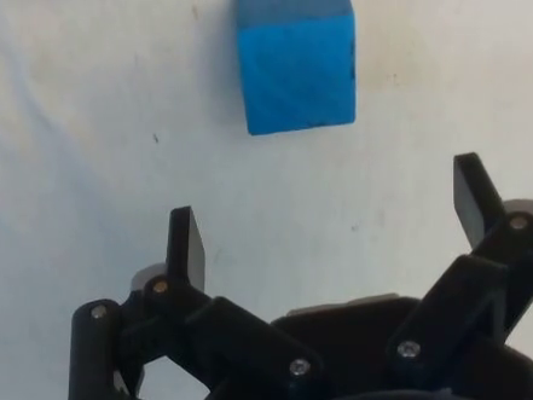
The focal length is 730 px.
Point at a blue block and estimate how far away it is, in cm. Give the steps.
Location: (295, 39)
Edges: (241, 65), (354, 65)
Apparent size = 354 − 241 = 113 px
Actual size ≈ 4.7 cm
Distance = focal length × actual size / apparent size = 730 × 4.7 / 113 = 30.4 cm
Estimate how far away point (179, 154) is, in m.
0.395
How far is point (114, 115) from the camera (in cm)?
38.0
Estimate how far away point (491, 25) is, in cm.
35.3
